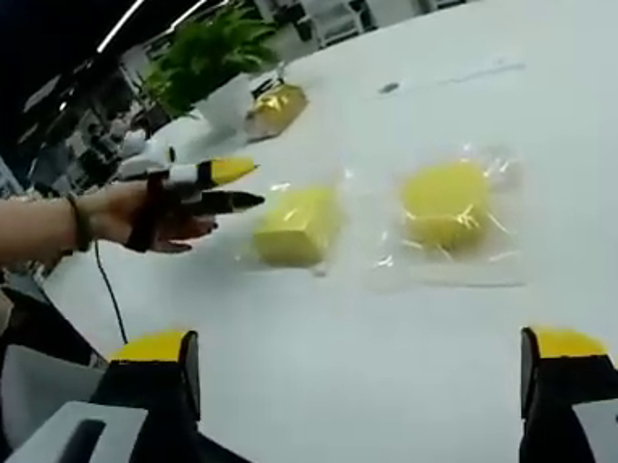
The yellow block located at (447, 194) is roughly 7.0 cm across.
Comparing the yellow block located at (447, 194) with the potted plant located at (212, 57), the object at greater depth is the potted plant.
